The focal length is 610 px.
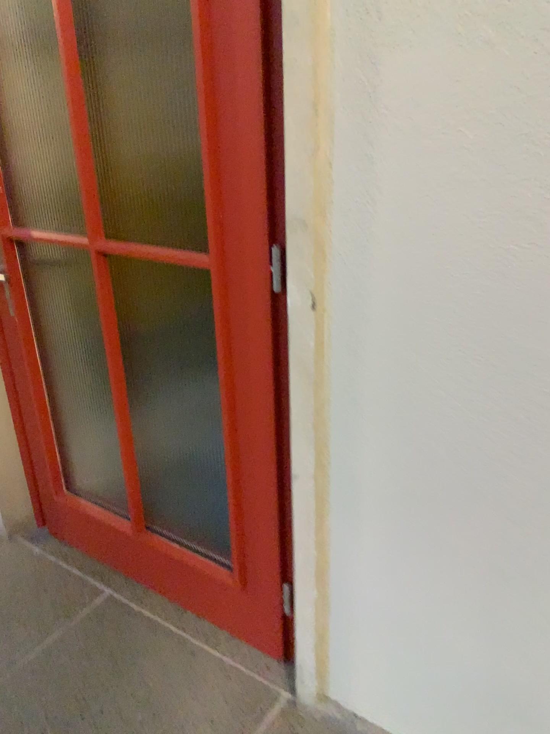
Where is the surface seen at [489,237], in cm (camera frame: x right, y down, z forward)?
(32, -18, 90)

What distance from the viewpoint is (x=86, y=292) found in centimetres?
207

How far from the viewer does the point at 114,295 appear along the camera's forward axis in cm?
296

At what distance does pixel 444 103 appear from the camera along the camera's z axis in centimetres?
88

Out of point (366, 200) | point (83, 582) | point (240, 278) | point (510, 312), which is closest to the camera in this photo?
point (510, 312)

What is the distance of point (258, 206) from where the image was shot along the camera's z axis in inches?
47.1

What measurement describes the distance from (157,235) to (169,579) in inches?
71.8

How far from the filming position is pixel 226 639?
5.74 feet

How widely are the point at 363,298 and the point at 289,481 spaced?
1.74 ft

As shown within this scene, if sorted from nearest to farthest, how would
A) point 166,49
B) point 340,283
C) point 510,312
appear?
point 510,312, point 340,283, point 166,49

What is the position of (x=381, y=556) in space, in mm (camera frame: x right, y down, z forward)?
(219, 403, 1244)

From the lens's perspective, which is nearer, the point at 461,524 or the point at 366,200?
the point at 366,200

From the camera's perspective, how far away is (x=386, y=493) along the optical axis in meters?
1.18

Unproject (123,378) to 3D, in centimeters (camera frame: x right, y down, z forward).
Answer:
(-66, 9, 267)

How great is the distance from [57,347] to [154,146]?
1.38m

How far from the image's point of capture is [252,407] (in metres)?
1.40

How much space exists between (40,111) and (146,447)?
129cm

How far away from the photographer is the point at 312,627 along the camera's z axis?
1.41 m

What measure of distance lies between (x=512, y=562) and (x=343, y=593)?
414mm

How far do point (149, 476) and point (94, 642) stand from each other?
29.1 inches

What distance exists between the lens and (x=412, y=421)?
1090 millimetres

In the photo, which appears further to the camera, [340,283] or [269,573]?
[269,573]

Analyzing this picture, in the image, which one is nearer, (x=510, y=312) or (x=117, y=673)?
(x=510, y=312)
